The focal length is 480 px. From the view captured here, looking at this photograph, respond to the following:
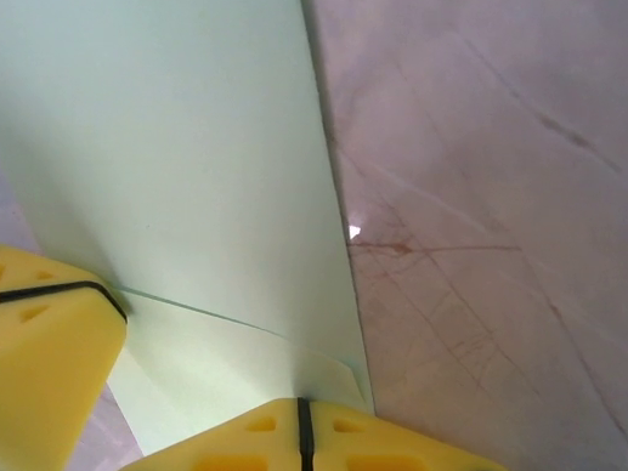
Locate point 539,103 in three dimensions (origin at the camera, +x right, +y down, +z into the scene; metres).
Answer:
(0.021, -0.012, 0.046)

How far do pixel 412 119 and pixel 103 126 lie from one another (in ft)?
0.19

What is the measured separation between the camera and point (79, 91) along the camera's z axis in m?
0.08

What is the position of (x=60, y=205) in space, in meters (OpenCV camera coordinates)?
(-0.058, -0.007, 0.107)

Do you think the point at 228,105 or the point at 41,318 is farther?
the point at 41,318

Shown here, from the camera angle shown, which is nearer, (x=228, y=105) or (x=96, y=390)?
(x=228, y=105)

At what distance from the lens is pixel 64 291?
0.10 meters

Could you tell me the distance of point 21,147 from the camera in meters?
0.10

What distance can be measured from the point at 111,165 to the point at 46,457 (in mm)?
59

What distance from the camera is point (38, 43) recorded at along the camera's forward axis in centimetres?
8.2

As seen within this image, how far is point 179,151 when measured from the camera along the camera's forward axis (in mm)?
76

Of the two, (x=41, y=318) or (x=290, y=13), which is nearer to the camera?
(x=290, y=13)

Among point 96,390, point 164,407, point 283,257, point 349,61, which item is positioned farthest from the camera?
point 164,407

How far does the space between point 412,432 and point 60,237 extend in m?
0.09

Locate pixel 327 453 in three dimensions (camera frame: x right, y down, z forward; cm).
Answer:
(0.2, 3.1, 6.8)

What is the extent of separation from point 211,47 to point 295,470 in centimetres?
5.7

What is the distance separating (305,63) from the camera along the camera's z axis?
0.186 ft

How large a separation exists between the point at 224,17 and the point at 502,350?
0.06 meters

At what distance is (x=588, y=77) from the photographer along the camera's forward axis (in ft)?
0.14

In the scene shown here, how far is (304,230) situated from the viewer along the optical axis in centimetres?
7.0

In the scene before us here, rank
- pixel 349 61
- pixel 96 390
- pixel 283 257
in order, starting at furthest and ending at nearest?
pixel 96 390
pixel 283 257
pixel 349 61

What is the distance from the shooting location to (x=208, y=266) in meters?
0.09

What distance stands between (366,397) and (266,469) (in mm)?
22
